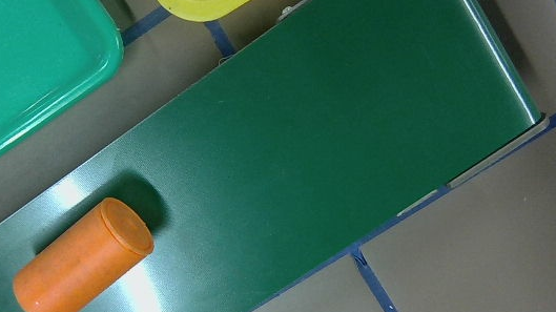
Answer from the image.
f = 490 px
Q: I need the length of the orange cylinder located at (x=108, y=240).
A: 92 millimetres.
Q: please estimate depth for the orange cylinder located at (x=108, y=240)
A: 305 millimetres.
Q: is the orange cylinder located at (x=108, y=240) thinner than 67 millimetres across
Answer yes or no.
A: Yes.
